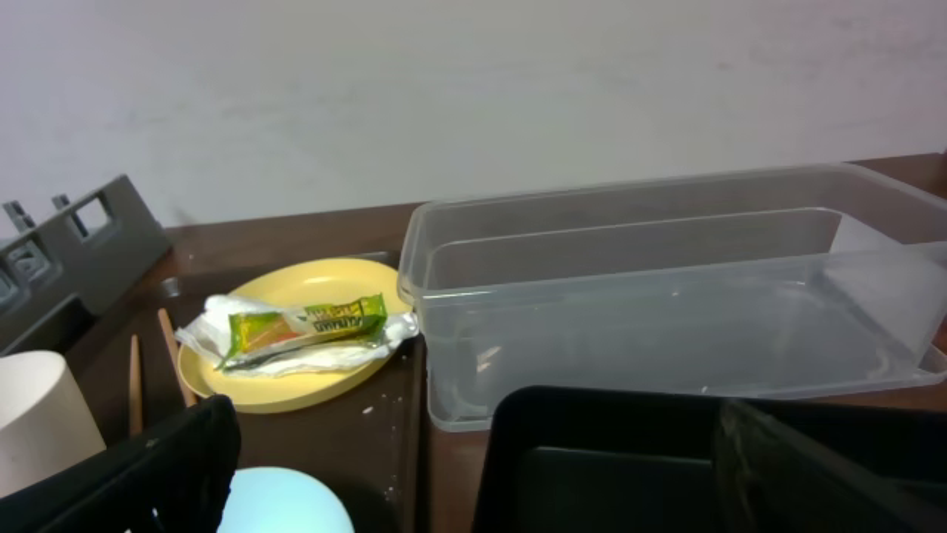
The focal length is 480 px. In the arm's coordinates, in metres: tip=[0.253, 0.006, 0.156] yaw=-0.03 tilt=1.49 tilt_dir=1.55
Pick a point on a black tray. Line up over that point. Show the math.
Black tray: pixel (622, 459)
Where the gripper would land: below the picture
Offset right in the picture: about 0.062 m
Offset up in the picture: about 0.119 m
Picture right, in the arm's axes = (cos(yaw), sin(yaw)) = (cos(-0.03), sin(-0.03)) = (1.000, -0.030)
Picture up, in the arm's axes = (-sin(yaw), cos(yaw)) = (0.030, 1.000)
Move = offset right * picture right + offset up * picture up = 0.062 * (1.000, -0.030) + 0.119 * (0.030, 1.000) = (0.066, 0.117) m
New position = tip + move = (0.253, 0.006) + (0.066, 0.117) = (0.319, 0.123) m
Length of the move = sqrt(0.066^2 + 0.117^2) = 0.134 m
Already lined up (within 0.02 m)? 0.134 >= 0.02, so no
